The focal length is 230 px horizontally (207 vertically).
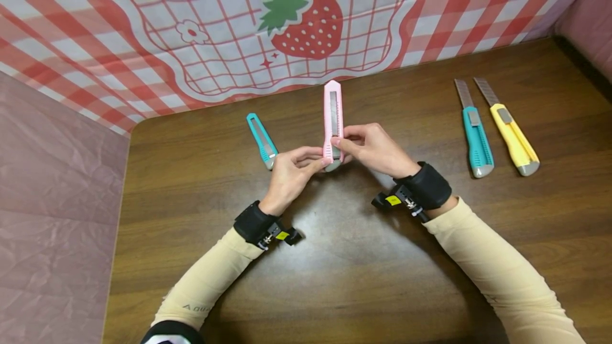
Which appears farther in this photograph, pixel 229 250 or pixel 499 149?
pixel 499 149

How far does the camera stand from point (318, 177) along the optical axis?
45.7 centimetres

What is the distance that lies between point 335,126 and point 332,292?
0.30m

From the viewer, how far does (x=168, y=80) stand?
0.47 m

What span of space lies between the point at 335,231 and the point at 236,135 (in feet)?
1.03

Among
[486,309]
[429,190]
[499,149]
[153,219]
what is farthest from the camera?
[153,219]

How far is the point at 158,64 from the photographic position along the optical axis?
43.4cm

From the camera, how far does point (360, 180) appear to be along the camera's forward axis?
1.457ft

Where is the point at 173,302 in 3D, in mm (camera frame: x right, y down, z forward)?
(-182, 208, 332)

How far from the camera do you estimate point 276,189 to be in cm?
35.6

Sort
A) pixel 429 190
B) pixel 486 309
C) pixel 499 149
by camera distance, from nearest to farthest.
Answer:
pixel 429 190, pixel 486 309, pixel 499 149

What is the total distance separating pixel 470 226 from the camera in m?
0.30

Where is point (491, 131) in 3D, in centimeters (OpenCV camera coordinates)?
(36.1, -8.3, 44.0)

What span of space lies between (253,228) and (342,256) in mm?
166

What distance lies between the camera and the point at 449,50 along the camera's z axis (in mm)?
492

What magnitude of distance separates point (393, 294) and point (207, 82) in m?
0.56

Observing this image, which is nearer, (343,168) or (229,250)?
(229,250)

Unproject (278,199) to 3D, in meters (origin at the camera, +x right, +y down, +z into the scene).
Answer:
(-0.034, 0.048, 0.350)

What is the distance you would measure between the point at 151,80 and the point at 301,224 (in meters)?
0.43

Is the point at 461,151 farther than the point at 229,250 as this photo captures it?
Yes

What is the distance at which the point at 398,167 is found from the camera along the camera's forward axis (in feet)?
1.03

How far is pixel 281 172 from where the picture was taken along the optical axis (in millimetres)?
364

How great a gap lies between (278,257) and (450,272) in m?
0.28
